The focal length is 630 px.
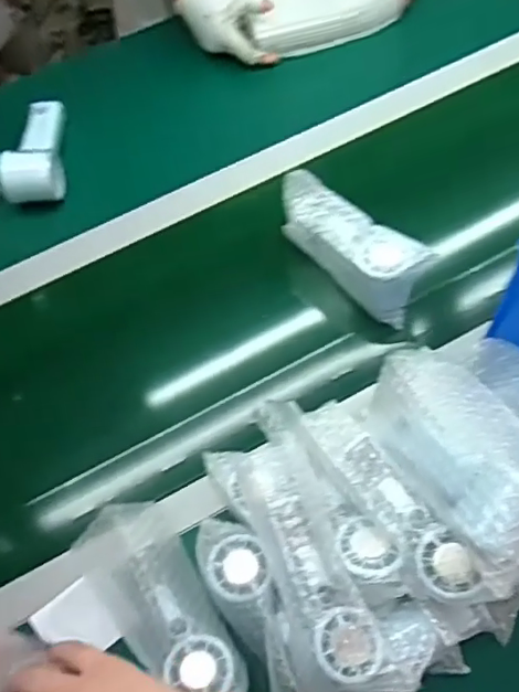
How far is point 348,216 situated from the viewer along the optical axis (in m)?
0.705

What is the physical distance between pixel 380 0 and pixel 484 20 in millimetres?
239

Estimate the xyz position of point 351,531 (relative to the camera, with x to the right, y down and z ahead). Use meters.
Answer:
(0.074, 0.150, 0.484)

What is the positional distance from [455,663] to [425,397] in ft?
0.760

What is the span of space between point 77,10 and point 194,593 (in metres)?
1.578

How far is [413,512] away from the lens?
475mm

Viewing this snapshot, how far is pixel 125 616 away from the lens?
529 mm

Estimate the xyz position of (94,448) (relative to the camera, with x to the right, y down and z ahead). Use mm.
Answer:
(-272, 175, 1039)

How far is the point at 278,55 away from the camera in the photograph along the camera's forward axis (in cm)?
93.2

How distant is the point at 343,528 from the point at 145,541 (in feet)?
0.617

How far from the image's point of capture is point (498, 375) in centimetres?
54.9

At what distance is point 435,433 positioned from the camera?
1.501 ft

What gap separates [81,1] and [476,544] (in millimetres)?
1697

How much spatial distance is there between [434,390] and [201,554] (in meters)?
0.238

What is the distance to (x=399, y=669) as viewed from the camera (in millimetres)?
426

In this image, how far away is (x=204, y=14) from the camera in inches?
35.52

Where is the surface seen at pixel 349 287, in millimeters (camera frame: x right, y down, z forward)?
(99, -58, 703)

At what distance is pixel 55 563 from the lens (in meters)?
0.560
